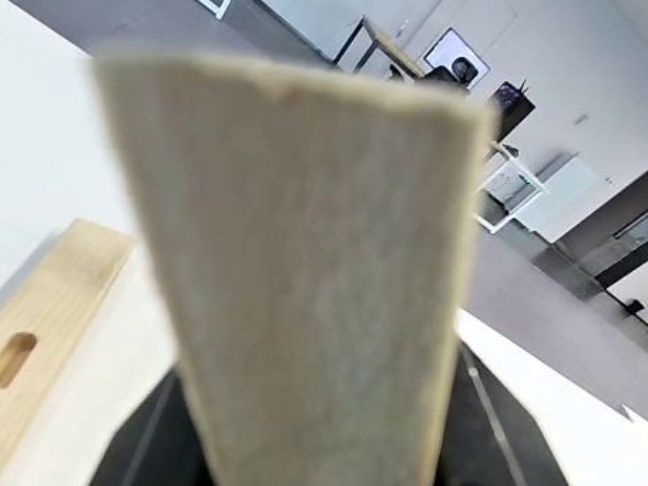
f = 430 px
Depth reading at point x=470, y=364 in millimetres?
Answer:
68
depth from camera for point x=64, y=267
In millimetres, please.
Answer:
189
Checking: how far is point x=457, y=436 from my camera right now in millimetres?
Answer:
56
Is it point x=204, y=114 or point x=469, y=359 that's farther from the camera?
Answer:
point x=469, y=359
What's the distance from my viewpoint to point x=489, y=398 in millimetres?
Answer:
62
Find the distance between point x=459, y=421 and the camera. In millimetres, please.
Answer:
58
Give an estimate of the distance between point x=489, y=398 and point x=470, y=364. In millimetres, please.
Answer:
6
